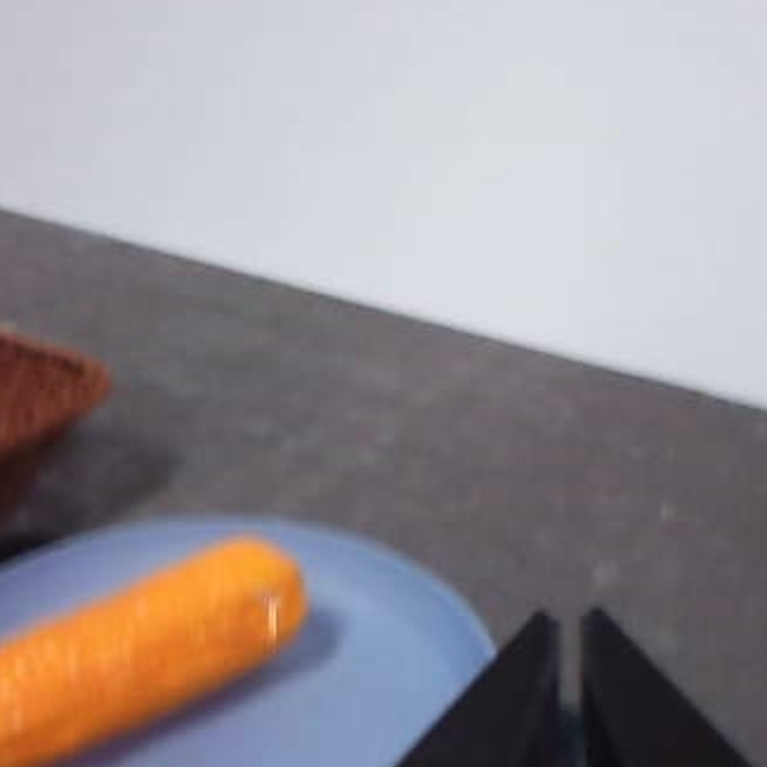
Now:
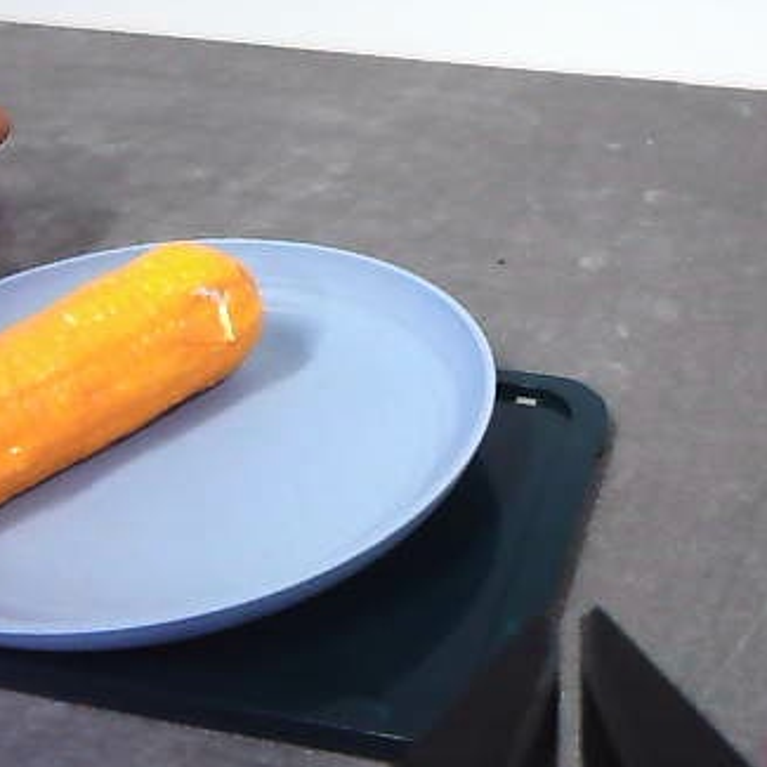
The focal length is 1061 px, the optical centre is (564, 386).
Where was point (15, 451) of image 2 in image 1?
[70, 730]
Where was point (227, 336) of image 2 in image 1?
[271, 637]
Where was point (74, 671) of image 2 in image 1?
out of view
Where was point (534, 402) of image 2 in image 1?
hidden
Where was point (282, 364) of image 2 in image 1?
[311, 654]
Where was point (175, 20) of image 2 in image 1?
[261, 263]
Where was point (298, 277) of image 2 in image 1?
[340, 569]
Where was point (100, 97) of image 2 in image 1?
[182, 333]
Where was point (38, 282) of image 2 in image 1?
[114, 555]
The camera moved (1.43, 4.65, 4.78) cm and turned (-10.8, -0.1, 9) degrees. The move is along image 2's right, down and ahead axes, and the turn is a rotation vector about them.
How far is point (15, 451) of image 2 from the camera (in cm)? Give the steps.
Same point in image 1: (70, 730)
Lens distortion: small
Without the rotation = (70, 730) rotated by (10.8, 0.1, -9) degrees = (137, 588)
Shift in y = 588 - 451 = 137 px
Pixels from centre = 588 - 386 = 202 px
Depth = (focal length × move down - pixels from centre × move ahead) / shift = (1061 × 4.65 - 202 × 4.78) / 137 = (4933.65 - 965.56) / 137 = 3968.09 / 137 = 29.0 cm
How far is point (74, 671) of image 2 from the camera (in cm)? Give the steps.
Same point in image 1: out of view, so can't triangulate
Estimated depth ≈ 25.8 cm
